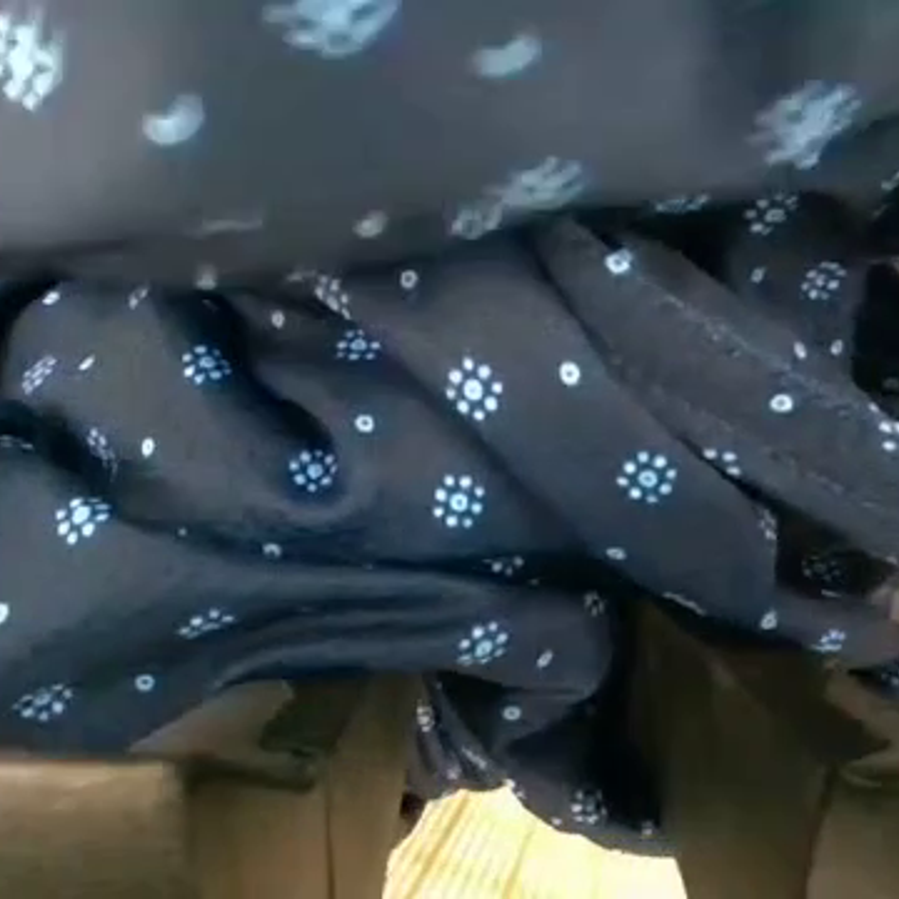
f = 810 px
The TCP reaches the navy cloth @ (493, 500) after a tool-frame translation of 0.01 m left, 0.03 m up and 0.03 m back.
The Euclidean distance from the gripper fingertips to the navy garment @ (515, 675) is 0.03 m.
